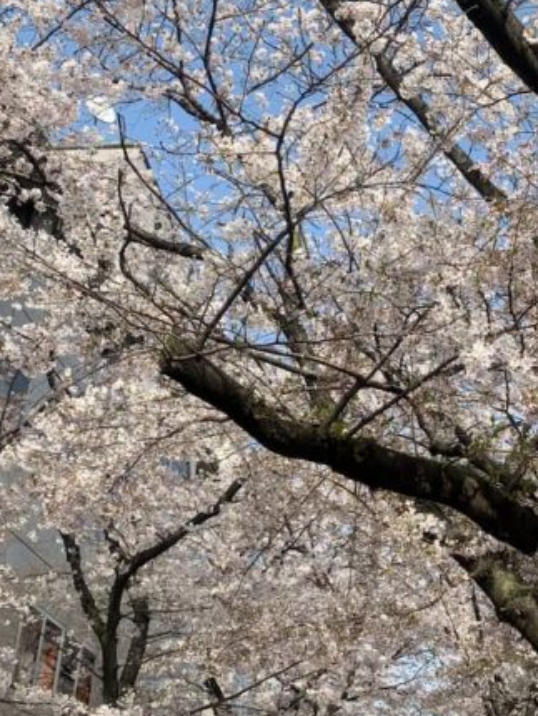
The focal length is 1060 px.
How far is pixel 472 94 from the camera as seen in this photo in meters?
7.95

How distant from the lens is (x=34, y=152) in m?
7.89

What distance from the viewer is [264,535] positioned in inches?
642

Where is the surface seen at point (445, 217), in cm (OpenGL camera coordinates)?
(147, 117, -876)

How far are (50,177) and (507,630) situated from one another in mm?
8986

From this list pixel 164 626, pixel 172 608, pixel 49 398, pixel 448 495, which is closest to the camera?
pixel 448 495

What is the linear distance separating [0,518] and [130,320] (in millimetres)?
8908

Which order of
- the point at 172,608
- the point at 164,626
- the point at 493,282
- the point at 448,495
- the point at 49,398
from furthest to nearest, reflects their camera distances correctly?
the point at 164,626 → the point at 172,608 → the point at 49,398 → the point at 493,282 → the point at 448,495

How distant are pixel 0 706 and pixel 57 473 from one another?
276 inches

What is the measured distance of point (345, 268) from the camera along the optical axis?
30.0ft

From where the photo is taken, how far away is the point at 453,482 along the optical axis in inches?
267

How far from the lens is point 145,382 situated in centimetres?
960

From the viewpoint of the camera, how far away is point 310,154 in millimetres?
7844

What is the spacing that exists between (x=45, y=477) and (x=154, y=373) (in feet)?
17.6

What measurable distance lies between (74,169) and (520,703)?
14.1 metres

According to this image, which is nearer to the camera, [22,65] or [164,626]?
[22,65]

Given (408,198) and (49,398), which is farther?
(49,398)

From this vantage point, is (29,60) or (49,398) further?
(49,398)

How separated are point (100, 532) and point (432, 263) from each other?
35.6 ft

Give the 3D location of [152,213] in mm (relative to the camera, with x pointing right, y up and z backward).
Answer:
(-1026, 1278, -9566)

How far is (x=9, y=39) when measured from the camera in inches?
286

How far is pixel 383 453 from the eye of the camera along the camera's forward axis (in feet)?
21.8

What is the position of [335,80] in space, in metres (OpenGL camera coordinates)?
(0.44, 1.83, -7.02)
